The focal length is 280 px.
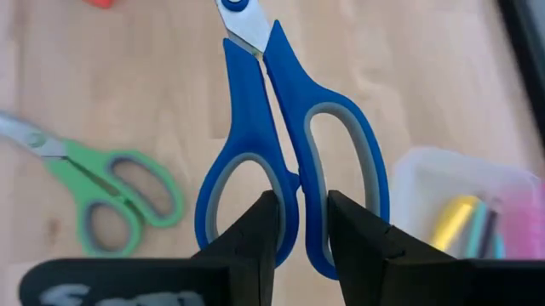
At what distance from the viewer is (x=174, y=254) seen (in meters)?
0.204

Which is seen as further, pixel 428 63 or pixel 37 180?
pixel 428 63

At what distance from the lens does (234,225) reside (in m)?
0.074

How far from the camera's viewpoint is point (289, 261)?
0.218 m

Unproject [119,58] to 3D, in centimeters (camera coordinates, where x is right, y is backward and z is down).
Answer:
(-13.0, -23.0, -8.1)

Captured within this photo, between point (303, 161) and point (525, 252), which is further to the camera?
point (525, 252)

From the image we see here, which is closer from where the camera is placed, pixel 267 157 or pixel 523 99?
pixel 267 157

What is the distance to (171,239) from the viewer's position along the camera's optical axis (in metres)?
0.206

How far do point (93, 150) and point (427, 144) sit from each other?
292mm

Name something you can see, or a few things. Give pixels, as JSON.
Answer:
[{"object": "clear box", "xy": [464, 216]}]

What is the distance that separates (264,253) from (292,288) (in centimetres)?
17.1

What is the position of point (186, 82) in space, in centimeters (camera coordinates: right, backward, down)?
(-7.5, -23.7, -6.2)

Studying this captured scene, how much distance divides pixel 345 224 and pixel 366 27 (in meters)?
0.267

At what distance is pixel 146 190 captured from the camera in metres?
0.211

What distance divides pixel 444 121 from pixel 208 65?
0.779 ft

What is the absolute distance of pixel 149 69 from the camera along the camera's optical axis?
23.3 cm

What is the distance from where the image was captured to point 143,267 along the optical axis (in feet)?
0.114

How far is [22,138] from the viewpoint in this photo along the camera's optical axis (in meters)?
0.198
